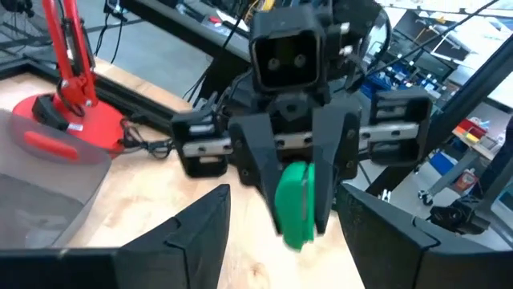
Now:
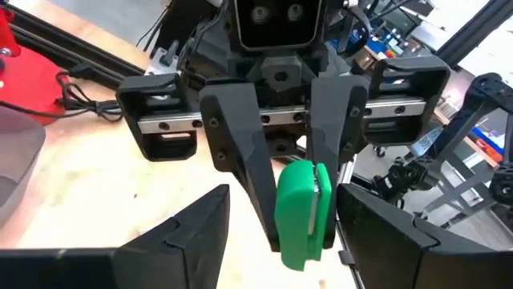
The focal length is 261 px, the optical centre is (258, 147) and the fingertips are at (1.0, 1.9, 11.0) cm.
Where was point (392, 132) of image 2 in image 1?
[395, 154]
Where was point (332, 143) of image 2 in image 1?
[328, 156]
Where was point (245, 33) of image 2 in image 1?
[264, 77]
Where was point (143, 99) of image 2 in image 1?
[188, 128]
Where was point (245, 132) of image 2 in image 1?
[261, 149]
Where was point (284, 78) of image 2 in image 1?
[293, 109]
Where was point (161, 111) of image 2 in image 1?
[200, 138]
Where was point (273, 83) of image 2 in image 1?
[285, 113]
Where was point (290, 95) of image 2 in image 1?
[300, 123]
